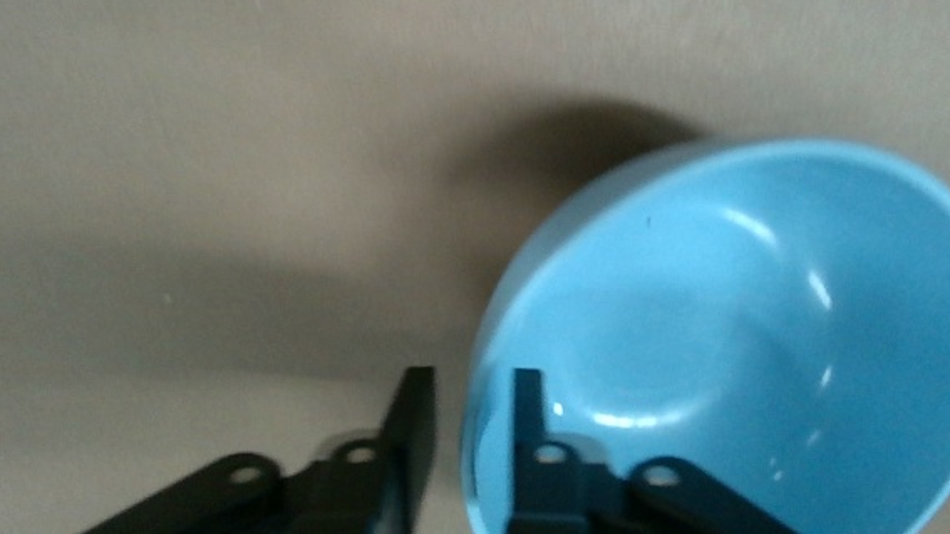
To land the fingertips on the blue bowl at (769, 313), translate the gripper 8.5 cm to the right, 2.3 cm up and 2.7 cm forward.
